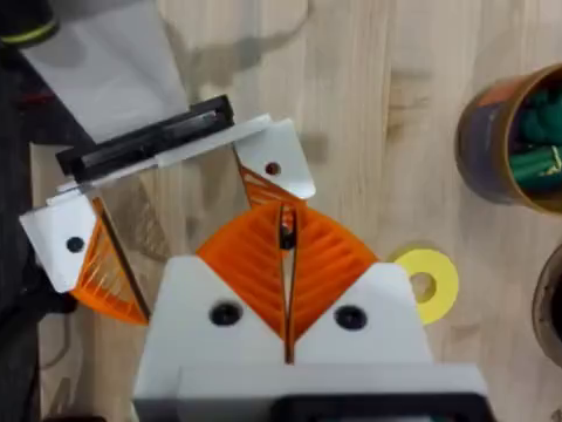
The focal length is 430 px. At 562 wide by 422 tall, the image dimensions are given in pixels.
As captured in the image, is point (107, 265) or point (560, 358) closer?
point (107, 265)

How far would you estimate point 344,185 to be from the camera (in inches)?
18.25

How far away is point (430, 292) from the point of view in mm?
488

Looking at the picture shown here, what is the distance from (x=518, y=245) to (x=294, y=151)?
36.0 cm

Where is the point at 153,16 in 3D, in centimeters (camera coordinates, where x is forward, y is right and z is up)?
(17.5, -5.3, 8.0)

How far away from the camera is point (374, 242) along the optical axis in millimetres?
479

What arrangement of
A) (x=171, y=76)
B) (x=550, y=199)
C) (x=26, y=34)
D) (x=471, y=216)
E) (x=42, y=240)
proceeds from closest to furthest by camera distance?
(x=26, y=34) < (x=171, y=76) < (x=42, y=240) < (x=550, y=199) < (x=471, y=216)

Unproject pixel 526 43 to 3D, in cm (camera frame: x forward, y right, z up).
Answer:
(46.4, 26.6, 18.1)

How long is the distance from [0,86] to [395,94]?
1198 mm

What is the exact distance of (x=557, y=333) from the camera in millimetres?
522

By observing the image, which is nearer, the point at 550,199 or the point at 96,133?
the point at 96,133

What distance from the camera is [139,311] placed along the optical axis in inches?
11.18

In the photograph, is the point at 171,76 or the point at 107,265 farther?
the point at 107,265

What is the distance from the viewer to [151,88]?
0.703ft

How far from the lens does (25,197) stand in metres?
1.256

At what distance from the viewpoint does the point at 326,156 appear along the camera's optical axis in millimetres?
455

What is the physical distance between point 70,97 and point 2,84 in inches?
49.27

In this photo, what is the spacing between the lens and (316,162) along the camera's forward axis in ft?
1.493

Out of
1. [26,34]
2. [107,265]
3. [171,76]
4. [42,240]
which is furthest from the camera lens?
[107,265]

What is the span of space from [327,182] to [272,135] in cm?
19.8

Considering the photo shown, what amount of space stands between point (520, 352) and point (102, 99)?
21.50 inches

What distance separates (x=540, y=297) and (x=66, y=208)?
51.8 centimetres

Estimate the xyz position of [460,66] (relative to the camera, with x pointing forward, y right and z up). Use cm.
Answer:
(45.8, 19.2, 15.5)
